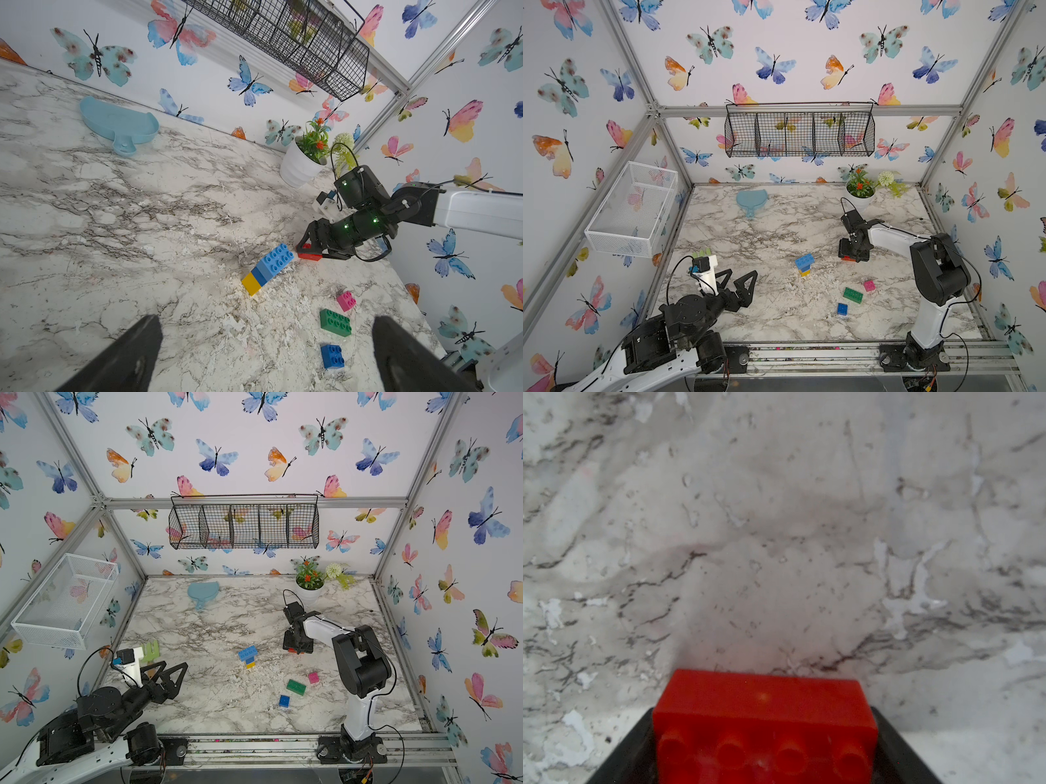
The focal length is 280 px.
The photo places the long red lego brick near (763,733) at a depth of 8 cm.
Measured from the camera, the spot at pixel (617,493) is 8 cm away.
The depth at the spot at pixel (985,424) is 8 cm.
